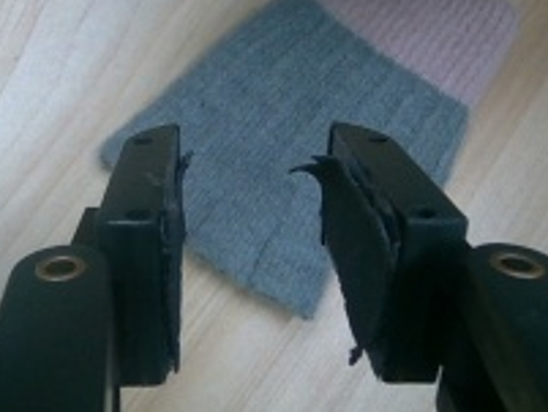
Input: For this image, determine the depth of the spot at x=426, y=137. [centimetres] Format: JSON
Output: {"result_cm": 23.3}
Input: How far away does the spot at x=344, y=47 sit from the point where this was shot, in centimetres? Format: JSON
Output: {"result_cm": 23.4}
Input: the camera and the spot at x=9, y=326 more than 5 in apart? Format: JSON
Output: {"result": false}
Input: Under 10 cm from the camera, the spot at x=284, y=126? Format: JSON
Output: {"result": false}
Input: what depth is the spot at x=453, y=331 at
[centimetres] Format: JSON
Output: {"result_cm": 8.1}
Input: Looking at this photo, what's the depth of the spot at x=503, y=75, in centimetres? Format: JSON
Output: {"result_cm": 25.4}
